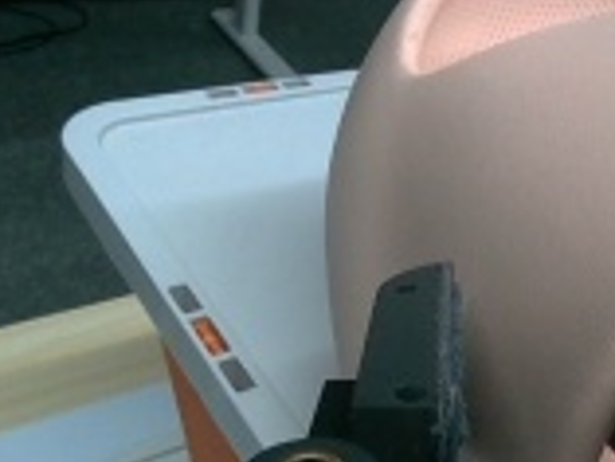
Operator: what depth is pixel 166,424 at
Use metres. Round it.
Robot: 0.39 m or so.
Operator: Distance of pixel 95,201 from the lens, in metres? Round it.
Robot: It's roughly 0.23 m from the lens.
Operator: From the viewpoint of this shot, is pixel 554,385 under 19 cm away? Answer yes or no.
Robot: yes
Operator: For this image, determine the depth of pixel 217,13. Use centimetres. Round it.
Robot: Approximately 224 cm.
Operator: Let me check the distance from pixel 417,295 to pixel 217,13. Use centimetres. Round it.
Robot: Somewhere around 223 cm.
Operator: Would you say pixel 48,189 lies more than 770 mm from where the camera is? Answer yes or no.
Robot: yes
